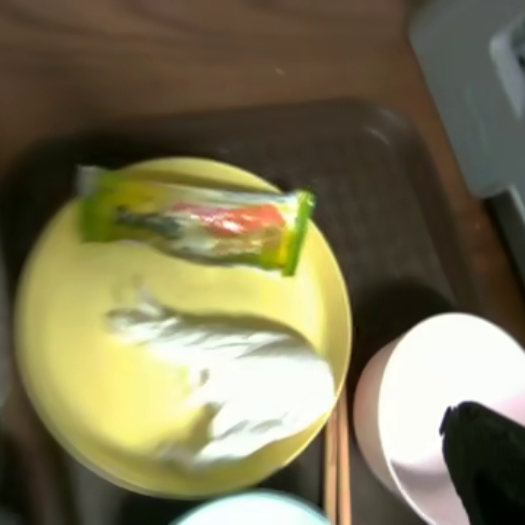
Looking at this frame, how far are the fingertips from the white tissue? I need it in centimetres.

approximately 16.4 cm

The brown serving tray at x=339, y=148 closer than 50 cm to the fingertips? Return a boolean.

true

